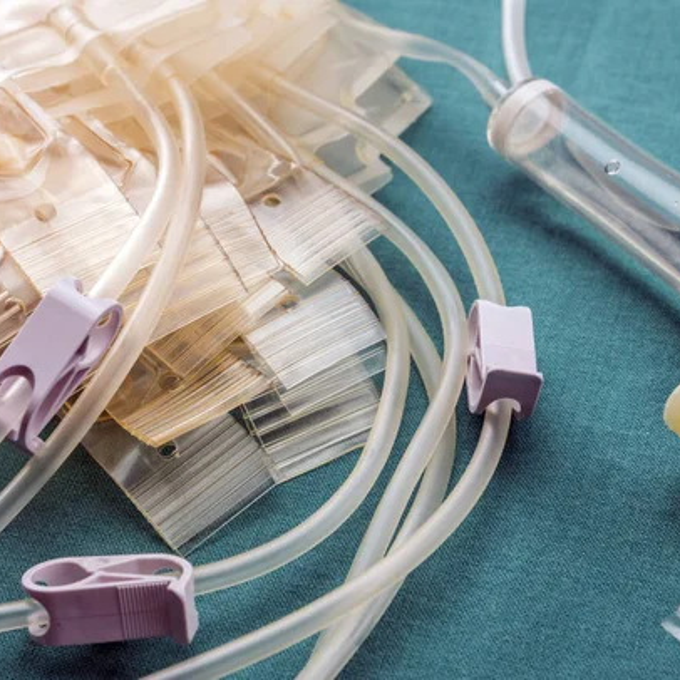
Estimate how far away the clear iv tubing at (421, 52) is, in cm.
44.7
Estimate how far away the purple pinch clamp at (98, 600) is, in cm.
34.8
